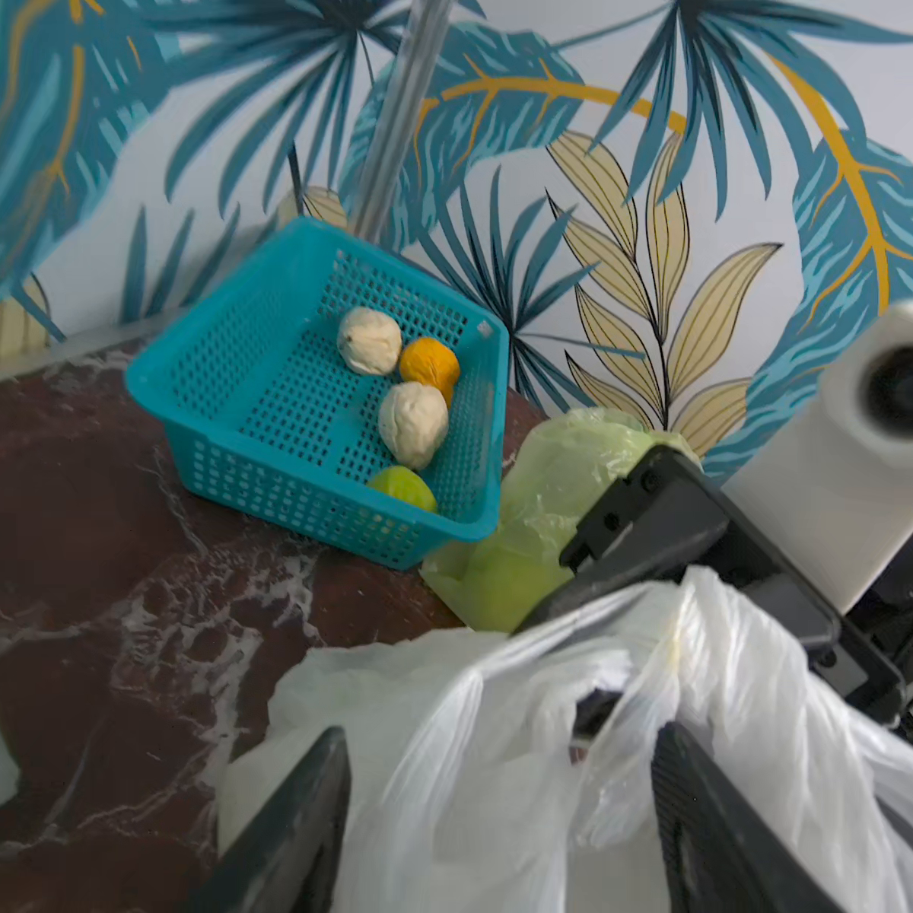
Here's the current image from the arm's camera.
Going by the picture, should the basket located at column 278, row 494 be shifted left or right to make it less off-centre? Right
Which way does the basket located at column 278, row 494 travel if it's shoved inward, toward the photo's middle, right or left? Right
